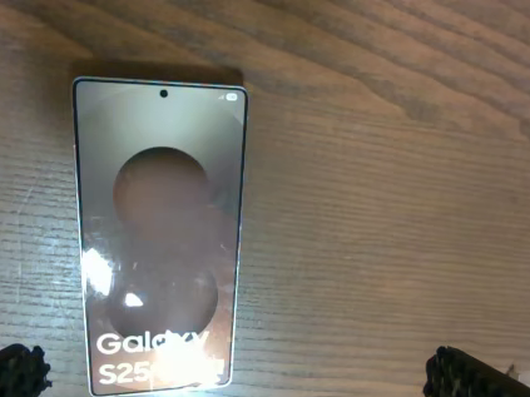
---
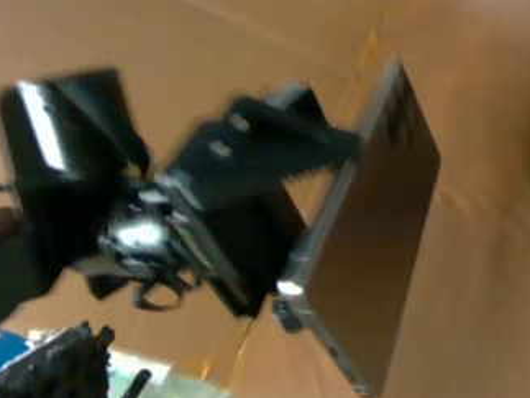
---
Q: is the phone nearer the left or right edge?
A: right
